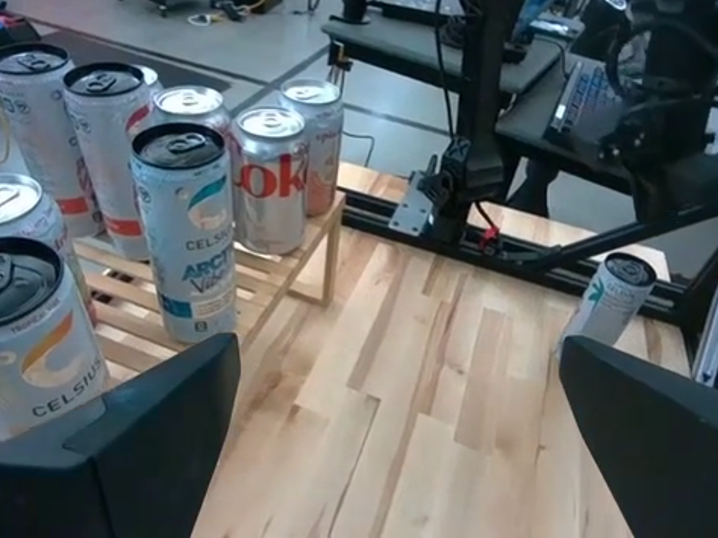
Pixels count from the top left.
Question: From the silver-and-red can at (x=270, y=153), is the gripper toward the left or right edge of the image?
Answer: right

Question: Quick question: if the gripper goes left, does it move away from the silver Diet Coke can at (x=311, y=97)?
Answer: no

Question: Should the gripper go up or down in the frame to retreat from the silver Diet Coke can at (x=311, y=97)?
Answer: down

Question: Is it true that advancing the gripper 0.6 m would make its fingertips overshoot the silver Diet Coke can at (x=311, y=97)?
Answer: yes

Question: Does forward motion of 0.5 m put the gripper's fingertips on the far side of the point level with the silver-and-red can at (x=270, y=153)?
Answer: yes

